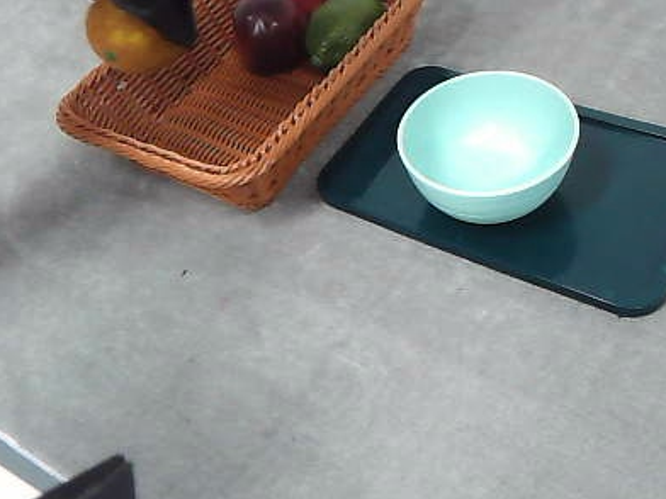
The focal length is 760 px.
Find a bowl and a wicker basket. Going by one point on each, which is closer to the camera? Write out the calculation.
Bowl: at (490, 140), depth ≈ 55.9 cm
Wicker basket: at (228, 131), depth ≈ 61.8 cm
Comparison: 55.9 < 61.8
Closer: bowl
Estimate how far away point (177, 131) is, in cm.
62.7
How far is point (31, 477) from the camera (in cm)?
46.8
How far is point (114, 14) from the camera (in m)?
0.51
